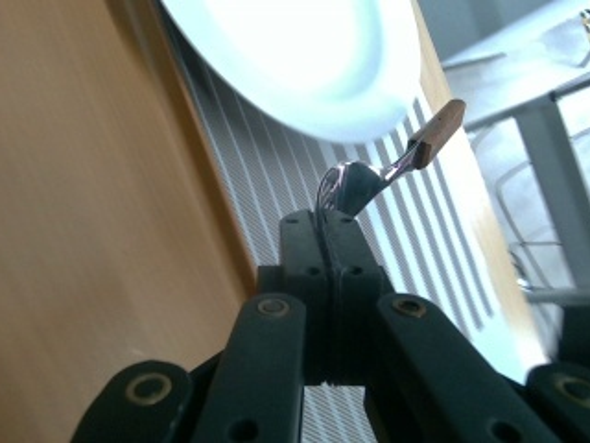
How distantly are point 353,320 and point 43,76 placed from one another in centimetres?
15.7

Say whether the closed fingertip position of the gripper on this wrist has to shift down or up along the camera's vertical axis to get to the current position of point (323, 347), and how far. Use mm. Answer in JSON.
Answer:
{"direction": "down", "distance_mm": 20}

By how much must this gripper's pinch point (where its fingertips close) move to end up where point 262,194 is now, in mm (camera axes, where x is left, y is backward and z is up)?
(22, -108, 21)

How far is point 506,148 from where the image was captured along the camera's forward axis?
1.992m

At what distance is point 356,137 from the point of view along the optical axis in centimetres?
23.1

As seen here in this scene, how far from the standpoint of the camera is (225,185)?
0.206 meters

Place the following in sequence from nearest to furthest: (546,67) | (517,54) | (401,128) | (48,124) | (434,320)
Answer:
(434,320)
(48,124)
(401,128)
(517,54)
(546,67)

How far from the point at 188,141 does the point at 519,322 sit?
35.6 cm

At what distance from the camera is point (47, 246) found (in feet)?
0.481

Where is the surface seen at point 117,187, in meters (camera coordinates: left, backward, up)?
(0.076, -0.167, 0.015)

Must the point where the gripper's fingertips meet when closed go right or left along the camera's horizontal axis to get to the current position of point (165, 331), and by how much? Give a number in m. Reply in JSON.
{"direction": "left", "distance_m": 0.060}

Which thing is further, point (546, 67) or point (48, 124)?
point (546, 67)

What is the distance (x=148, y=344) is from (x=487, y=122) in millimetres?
1877

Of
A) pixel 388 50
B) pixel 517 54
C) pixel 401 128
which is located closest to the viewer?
pixel 388 50

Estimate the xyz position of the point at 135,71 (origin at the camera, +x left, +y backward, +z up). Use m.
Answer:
(0.074, -0.182, 0.070)

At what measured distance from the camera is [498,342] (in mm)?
356

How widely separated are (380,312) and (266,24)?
0.211 meters

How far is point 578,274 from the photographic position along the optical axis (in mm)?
1523

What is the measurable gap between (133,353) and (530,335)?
1.257 feet

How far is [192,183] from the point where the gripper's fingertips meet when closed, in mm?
96

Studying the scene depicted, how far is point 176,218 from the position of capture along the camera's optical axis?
18.1 centimetres

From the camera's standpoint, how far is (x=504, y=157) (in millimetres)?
1994

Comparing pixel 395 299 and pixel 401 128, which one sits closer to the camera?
pixel 395 299

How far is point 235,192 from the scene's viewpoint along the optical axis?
0.209 m

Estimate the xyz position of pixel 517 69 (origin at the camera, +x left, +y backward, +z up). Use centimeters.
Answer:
(-118.3, -217.1, 81.3)

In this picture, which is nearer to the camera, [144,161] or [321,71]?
[144,161]

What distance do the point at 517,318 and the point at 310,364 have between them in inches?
14.81
